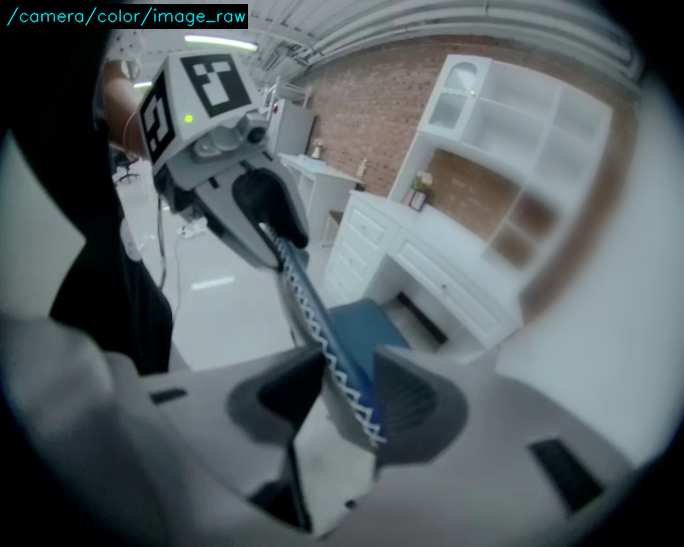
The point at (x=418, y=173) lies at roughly 104.0 cm from the camera.
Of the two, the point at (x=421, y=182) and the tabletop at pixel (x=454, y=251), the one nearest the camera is the tabletop at pixel (x=454, y=251).
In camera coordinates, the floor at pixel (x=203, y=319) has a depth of 72.8 cm.
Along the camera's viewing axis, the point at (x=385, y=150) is 133.5 cm out.
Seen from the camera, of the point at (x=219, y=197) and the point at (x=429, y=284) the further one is the point at (x=429, y=284).
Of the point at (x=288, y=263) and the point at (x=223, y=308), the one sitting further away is the point at (x=223, y=308).
